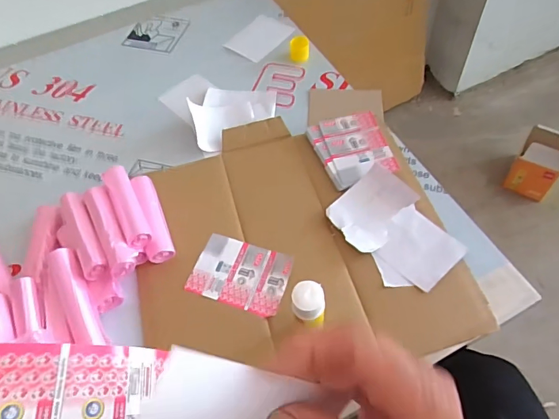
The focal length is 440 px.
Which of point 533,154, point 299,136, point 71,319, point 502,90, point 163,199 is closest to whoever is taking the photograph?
point 71,319

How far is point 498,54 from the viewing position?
123.0 cm

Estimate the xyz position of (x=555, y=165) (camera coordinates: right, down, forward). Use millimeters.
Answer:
(621, -99, 972)

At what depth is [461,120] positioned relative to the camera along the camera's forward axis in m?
1.252

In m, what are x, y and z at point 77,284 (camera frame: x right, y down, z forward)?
(-0.217, 0.080, 0.478)

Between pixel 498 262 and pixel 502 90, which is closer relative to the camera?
pixel 498 262

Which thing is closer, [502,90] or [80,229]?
[80,229]

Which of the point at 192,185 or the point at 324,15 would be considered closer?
the point at 192,185

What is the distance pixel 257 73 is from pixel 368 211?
1.014ft

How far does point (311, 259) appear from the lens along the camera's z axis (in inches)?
20.11

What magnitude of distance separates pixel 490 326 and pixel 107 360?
38.8cm

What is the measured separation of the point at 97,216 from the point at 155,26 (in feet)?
1.394

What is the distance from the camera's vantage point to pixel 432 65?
1.305 meters

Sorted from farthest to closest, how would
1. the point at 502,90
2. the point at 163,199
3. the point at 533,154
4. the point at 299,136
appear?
the point at 502,90, the point at 533,154, the point at 299,136, the point at 163,199

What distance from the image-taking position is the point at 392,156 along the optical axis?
57.6cm

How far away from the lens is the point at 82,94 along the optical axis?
2.286 ft

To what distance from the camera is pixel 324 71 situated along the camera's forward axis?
2.292 feet

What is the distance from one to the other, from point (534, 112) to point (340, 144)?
951 mm

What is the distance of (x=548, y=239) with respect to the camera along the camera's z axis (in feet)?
3.295

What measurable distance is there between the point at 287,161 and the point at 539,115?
3.292 ft

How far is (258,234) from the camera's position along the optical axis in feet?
1.767

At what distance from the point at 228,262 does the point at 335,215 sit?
0.457 feet

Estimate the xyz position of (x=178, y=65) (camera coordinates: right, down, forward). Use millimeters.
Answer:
(-163, -234, 719)
